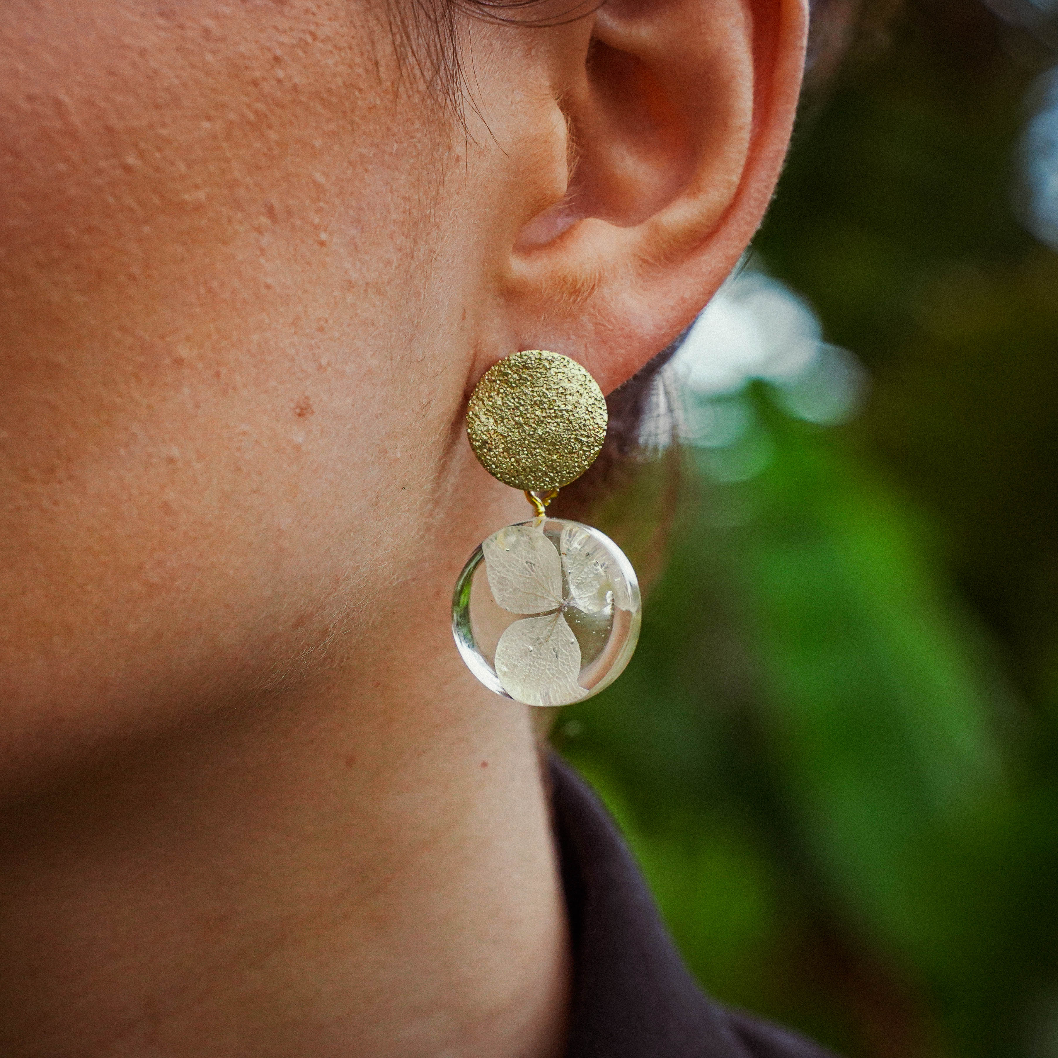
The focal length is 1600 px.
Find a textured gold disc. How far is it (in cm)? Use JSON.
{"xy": [536, 420], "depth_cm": 20.1}
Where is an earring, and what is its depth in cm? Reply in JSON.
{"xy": [544, 562], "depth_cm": 20.6}
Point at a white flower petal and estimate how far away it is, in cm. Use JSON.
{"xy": [540, 661], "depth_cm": 20.4}
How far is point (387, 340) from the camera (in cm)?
19.0
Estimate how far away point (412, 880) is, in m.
0.223
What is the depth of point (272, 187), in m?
0.179
